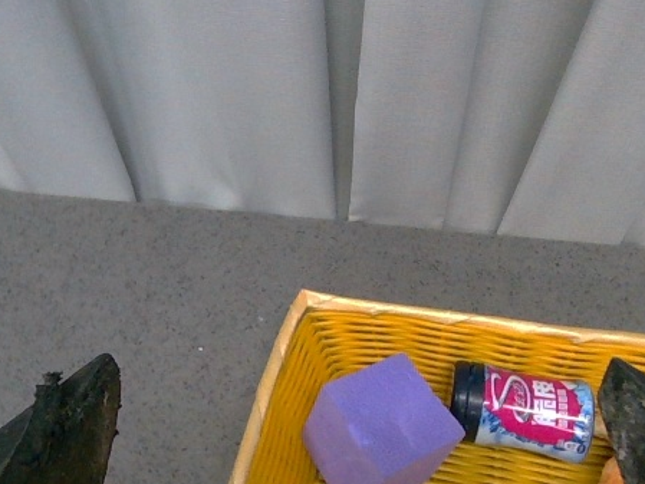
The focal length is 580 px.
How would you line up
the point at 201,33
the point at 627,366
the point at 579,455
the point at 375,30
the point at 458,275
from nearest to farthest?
the point at 627,366 < the point at 579,455 < the point at 375,30 < the point at 201,33 < the point at 458,275

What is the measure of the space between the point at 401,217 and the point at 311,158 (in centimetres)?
9.3

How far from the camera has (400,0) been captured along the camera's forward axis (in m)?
0.33

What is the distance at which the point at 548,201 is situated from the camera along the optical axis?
44.4 cm

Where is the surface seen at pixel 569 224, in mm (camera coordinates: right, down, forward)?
(196, -13, 461)

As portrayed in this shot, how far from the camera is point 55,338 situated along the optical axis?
1.375ft

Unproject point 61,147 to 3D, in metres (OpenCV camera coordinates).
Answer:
(-0.222, -0.080, 0.481)

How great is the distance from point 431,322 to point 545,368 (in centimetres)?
7.6

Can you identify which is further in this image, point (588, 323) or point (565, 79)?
point (588, 323)

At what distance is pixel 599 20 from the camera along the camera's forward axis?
328 millimetres

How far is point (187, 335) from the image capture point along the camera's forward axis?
419 millimetres

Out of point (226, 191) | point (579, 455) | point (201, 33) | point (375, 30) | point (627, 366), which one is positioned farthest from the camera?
point (226, 191)

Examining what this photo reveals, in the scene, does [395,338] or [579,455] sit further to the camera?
[395,338]

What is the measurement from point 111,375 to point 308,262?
375 mm

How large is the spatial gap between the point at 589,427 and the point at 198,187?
1.153 ft

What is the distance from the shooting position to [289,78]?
1.303 ft

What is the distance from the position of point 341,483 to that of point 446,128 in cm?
24.6

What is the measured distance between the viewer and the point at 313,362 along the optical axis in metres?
0.36

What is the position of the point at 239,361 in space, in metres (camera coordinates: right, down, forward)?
(-0.059, 0.085, 0.402)

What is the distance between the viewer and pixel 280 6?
36.0 centimetres

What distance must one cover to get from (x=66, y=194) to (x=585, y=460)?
0.47m

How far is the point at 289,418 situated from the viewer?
1.074ft

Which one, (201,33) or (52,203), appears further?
(52,203)
